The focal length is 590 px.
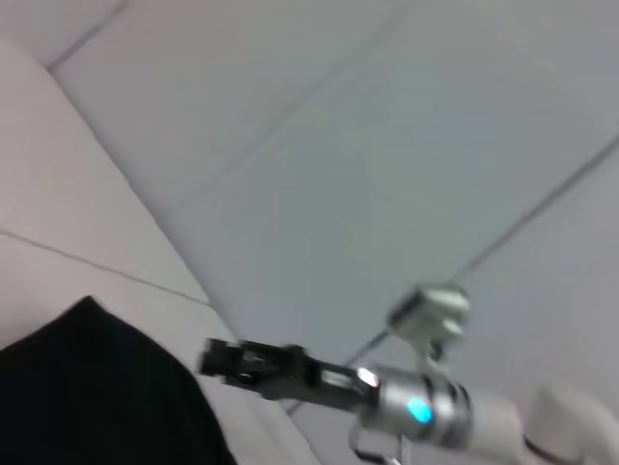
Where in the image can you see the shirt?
(97,396)

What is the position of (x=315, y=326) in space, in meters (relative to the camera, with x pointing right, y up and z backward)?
(0.020, -0.135, -0.882)

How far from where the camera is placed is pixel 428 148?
2.932 ft

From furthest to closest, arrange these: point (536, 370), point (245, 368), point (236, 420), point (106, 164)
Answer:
point (106, 164)
point (536, 370)
point (236, 420)
point (245, 368)

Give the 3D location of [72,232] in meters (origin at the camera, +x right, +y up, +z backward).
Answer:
(-0.243, 0.004, -0.625)

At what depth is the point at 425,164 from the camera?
2.922ft

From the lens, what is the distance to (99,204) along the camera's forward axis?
2.550ft

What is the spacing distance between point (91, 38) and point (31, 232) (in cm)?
65.6

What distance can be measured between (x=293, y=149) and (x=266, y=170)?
0.055 m

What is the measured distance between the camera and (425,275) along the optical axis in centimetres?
85.8

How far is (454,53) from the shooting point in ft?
2.989

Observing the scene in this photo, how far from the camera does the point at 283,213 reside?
3.057 feet

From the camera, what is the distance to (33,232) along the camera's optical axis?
1.780 ft

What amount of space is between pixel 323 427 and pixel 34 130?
0.561 m

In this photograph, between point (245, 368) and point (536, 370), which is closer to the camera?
point (245, 368)

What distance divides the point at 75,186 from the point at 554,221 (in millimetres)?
644

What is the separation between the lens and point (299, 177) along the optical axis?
93.8 centimetres

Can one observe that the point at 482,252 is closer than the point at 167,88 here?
Yes
